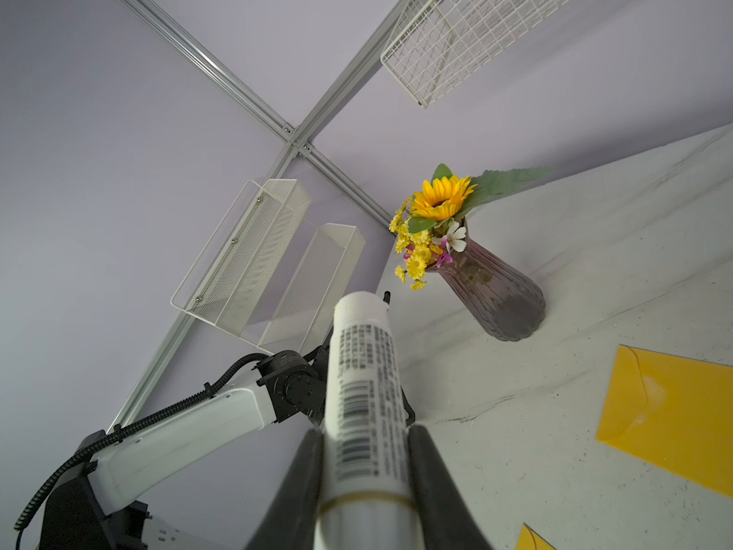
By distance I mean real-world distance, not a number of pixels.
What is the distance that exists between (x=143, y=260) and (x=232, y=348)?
0.253 m

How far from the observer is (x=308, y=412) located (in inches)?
16.12

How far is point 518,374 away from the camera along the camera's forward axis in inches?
18.19

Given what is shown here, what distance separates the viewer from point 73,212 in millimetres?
578

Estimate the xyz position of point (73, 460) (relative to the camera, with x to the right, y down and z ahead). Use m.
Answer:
(-0.317, 0.187, 0.333)

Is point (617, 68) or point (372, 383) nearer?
point (372, 383)

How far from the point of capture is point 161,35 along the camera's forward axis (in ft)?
2.208

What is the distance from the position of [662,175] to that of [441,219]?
356 mm

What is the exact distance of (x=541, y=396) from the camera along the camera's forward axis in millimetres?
425

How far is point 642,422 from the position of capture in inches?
13.21

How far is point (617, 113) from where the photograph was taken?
0.475 meters

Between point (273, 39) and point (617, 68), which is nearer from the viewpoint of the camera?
point (617, 68)

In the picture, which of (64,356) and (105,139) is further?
(105,139)

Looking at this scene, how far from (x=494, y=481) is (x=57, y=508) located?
0.479 metres

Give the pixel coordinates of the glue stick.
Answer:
(364, 371)

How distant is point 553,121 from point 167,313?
81.8 cm

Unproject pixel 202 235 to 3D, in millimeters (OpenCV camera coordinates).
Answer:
(-375, -84, 699)

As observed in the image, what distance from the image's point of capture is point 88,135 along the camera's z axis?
1.957 feet
